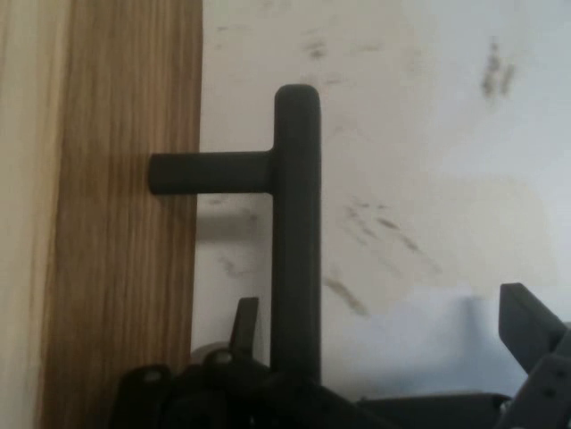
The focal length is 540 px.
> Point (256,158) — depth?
16.1 centimeters.
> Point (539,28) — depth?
23.4 centimeters.
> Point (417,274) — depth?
22.5 centimeters.
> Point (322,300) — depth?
22.9 centimeters.
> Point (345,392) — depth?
22.1 centimeters.
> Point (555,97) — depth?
22.9 centimeters.
